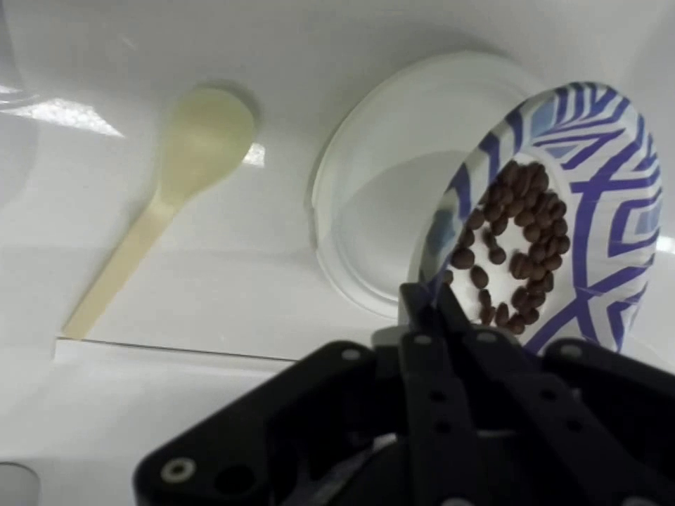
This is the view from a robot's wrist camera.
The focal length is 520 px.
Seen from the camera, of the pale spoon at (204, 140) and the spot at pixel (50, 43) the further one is the pale spoon at (204, 140).
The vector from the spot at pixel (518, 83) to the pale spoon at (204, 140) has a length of 16.2 centimeters.
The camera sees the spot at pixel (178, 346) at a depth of 28.5 centimeters.
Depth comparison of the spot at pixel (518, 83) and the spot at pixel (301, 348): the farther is the spot at pixel (301, 348).
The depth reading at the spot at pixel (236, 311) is 28.5 centimeters.
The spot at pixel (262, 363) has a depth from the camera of 30.6 centimeters.
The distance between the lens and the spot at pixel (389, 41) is 24.3 centimeters.
